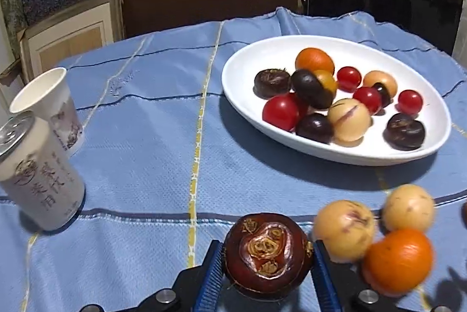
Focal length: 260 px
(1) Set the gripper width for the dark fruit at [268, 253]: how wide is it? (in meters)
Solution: Around 0.040 meters across.
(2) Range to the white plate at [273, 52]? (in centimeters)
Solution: Depth: 31.1 centimeters.
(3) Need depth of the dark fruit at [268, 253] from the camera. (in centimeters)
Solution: It's 10.7 centimeters away.
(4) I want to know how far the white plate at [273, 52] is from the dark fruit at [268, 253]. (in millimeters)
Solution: Looks like 289 millimeters.
